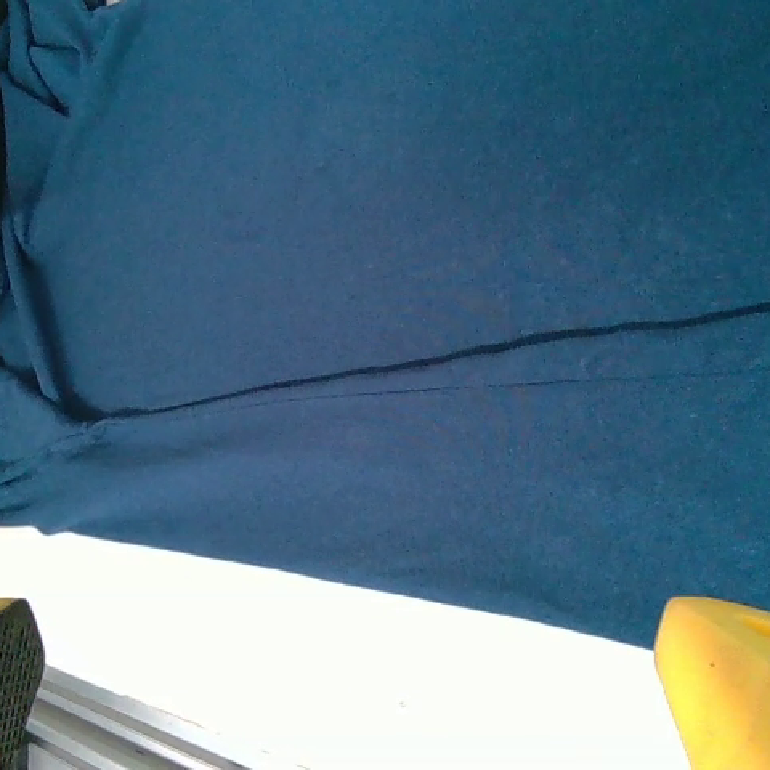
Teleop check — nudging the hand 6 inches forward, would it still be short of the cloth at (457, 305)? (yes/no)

Yes.

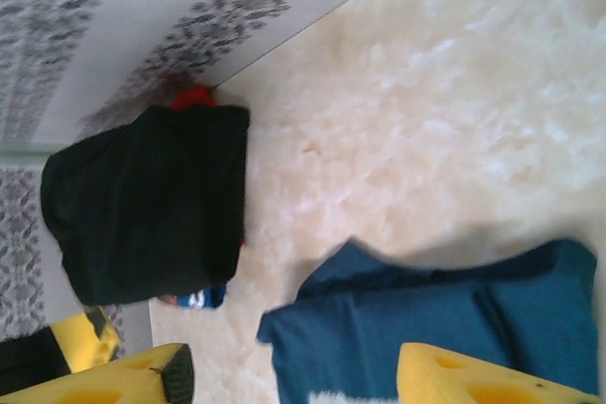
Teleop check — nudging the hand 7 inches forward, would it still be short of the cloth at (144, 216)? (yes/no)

Yes.

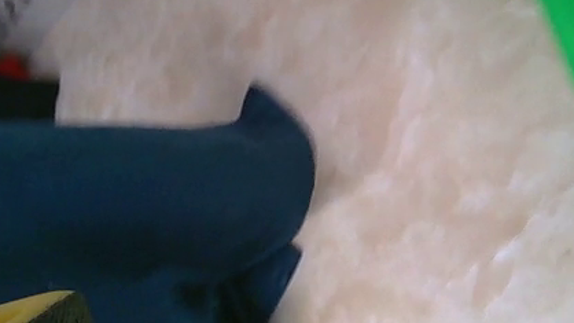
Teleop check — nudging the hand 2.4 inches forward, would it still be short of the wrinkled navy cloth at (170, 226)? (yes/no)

Yes.

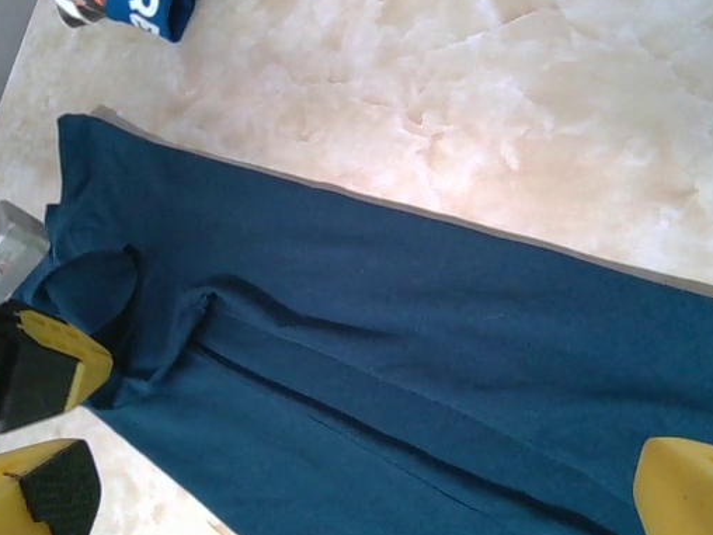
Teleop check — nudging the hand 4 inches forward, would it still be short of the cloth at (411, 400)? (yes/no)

Yes.

